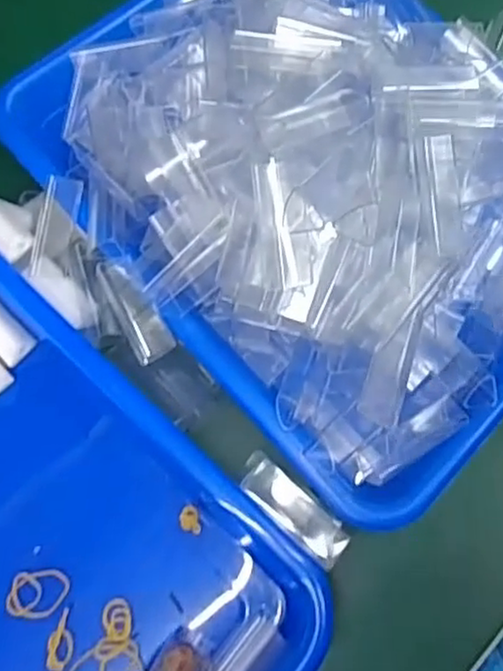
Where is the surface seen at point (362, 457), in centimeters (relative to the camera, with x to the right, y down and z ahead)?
(5.6, 5.5, 32.7)

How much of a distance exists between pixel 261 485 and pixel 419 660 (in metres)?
0.13

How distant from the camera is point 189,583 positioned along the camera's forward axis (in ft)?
1.12

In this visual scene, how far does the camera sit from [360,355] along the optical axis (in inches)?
13.61

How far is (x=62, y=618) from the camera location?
34.2 cm

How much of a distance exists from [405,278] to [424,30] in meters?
0.16

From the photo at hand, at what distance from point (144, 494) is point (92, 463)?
3.1cm

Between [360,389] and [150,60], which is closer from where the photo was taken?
[360,389]

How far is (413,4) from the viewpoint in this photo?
379mm

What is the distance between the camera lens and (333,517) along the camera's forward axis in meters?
0.32

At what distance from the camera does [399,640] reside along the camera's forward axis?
36.7 cm

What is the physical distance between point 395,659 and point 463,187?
248 mm

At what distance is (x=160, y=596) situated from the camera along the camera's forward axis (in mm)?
341

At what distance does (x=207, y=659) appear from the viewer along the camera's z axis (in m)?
0.33

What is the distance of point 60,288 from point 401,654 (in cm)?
26.0

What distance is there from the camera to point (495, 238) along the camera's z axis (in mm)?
347

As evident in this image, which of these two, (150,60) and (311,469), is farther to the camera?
(150,60)

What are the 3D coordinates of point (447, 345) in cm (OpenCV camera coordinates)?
(10.4, 0.3, 33.9)

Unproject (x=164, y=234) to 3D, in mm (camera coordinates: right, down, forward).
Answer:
(-42, -54, 334)

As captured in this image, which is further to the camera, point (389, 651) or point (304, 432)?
point (389, 651)

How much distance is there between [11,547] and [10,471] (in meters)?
0.04
